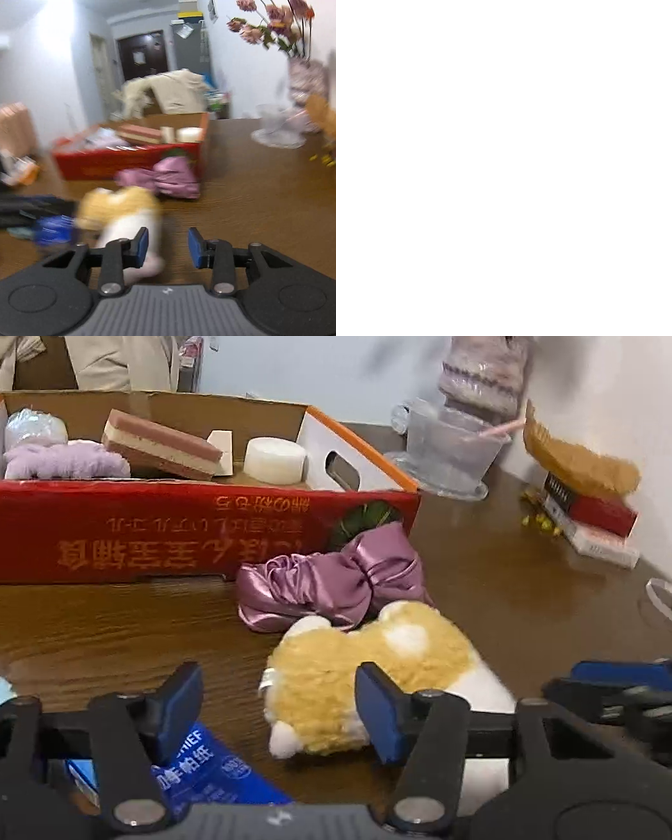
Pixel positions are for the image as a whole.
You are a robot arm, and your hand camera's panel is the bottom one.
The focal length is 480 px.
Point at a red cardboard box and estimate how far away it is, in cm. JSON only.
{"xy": [156, 538], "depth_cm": 27.1}
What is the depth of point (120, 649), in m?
0.237
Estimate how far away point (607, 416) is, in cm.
55.9
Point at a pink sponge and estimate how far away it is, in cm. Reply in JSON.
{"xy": [162, 446], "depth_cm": 38.2}
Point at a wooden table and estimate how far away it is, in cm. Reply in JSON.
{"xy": [41, 634], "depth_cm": 23.3}
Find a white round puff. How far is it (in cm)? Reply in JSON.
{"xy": [276, 460], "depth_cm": 45.5}
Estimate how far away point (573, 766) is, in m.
0.062
